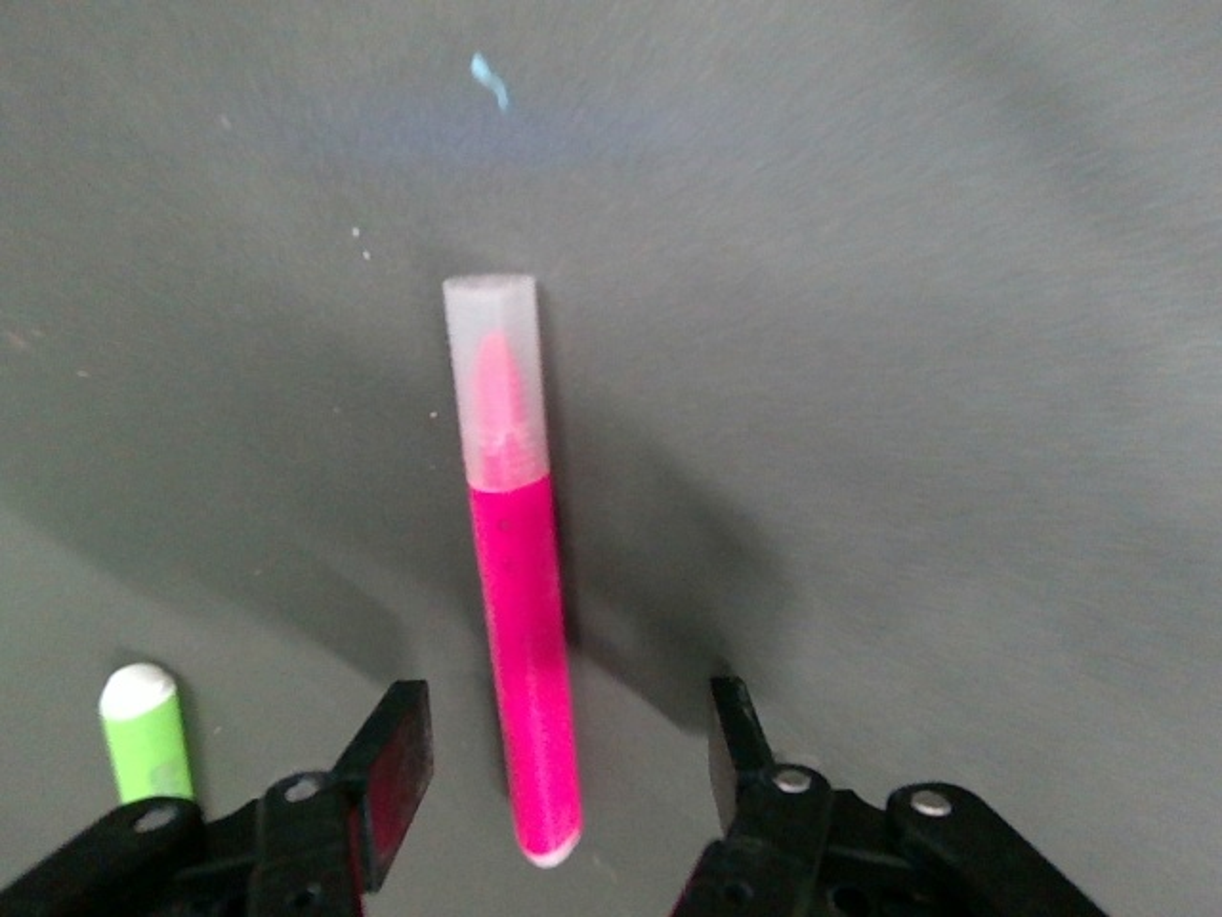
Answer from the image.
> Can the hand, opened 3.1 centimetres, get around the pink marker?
Yes.
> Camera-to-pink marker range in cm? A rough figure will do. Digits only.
14
